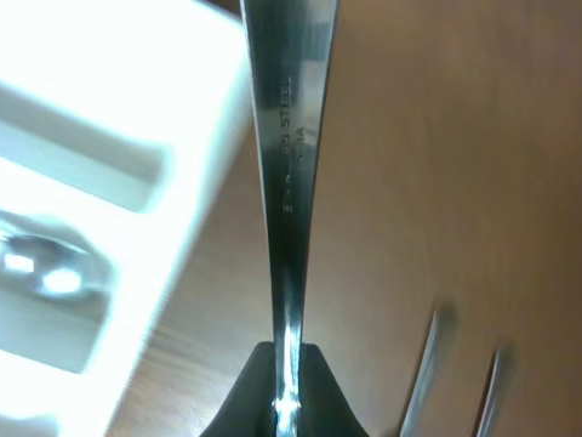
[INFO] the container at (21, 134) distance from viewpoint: 237 mm.
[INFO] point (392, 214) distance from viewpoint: 289 mm.
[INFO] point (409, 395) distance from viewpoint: 315 mm.
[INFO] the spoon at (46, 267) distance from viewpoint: 252 mm.
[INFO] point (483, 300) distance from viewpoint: 313 mm.
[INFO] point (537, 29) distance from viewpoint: 286 mm.
